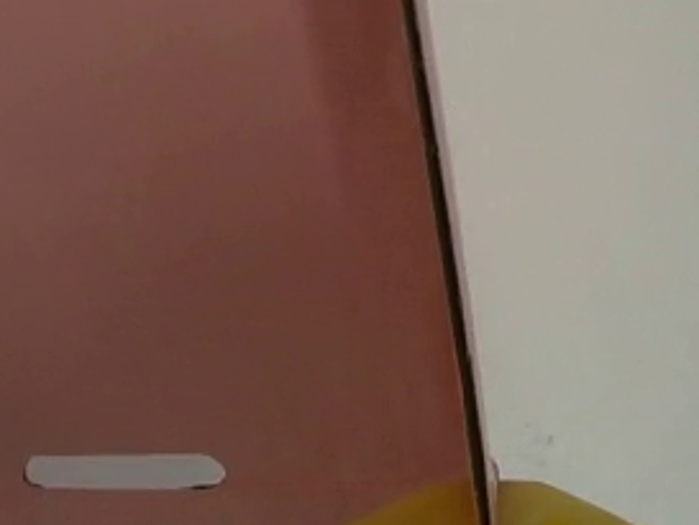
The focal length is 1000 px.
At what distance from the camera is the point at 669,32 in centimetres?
38.0

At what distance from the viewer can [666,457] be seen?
37.3cm

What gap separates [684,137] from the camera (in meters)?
0.390

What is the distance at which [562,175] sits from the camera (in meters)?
0.317

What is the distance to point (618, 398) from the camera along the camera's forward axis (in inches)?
13.57

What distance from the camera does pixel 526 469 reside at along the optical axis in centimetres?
30.1

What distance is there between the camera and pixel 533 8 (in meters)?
0.304

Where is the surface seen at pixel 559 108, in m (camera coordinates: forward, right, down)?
(0.316, 0.068, -0.050)

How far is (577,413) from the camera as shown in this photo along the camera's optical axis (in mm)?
323

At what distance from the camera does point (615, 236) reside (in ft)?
1.131
